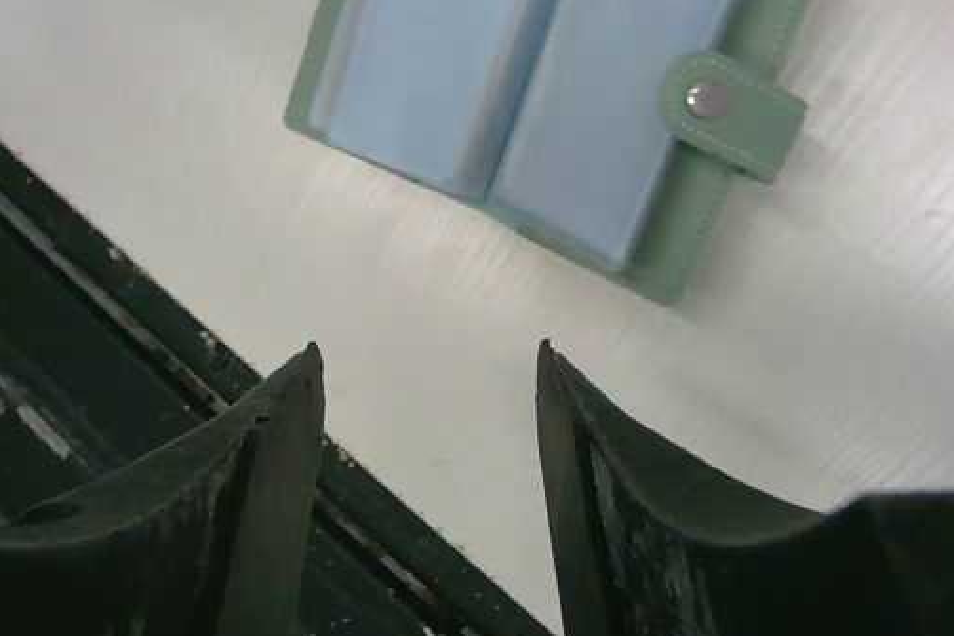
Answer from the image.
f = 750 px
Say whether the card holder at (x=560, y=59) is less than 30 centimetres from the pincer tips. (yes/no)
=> Yes
